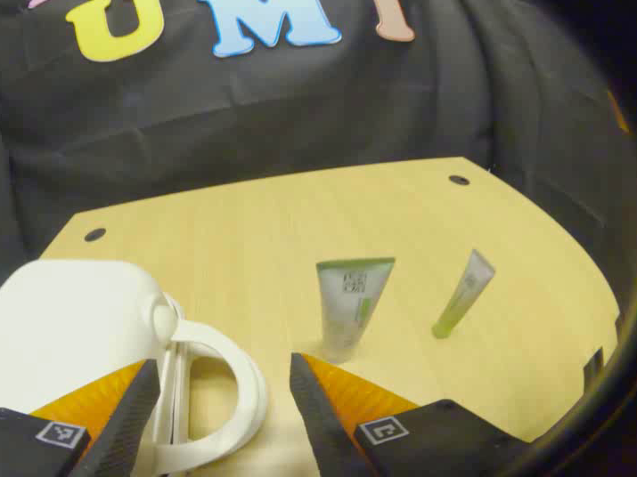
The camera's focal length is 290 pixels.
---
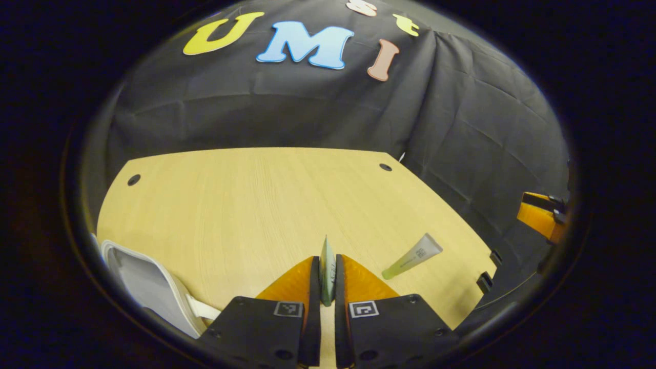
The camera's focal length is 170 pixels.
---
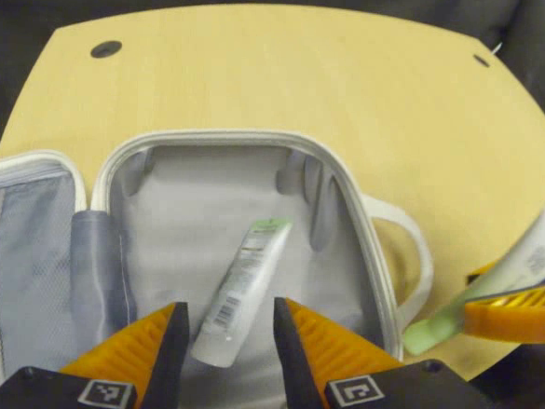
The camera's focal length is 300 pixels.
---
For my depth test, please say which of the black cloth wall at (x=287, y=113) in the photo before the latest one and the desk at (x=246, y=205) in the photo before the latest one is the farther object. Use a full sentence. Comparing how far the black cloth wall at (x=287, y=113) in the photo before the latest one and the desk at (x=246, y=205) in the photo before the latest one are from the camera, the farther is the black cloth wall.
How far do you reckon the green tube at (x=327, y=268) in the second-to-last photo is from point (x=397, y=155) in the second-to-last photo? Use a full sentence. A straight line from the green tube at (x=327, y=268) in the second-to-last photo to point (x=397, y=155) in the second-to-last photo would be 119 centimetres long.
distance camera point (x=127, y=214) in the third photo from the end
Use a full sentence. The camera depth at point (x=127, y=214) in the third photo from the end is 61 centimetres.
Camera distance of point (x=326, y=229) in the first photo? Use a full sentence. From the lens, point (x=326, y=229) in the first photo is about 56 centimetres away.
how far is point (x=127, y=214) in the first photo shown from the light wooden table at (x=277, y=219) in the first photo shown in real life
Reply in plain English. Straight-line distance, the light wooden table at (x=277, y=219) in the first photo shown to point (x=127, y=214) in the first photo shown: 40 centimetres.
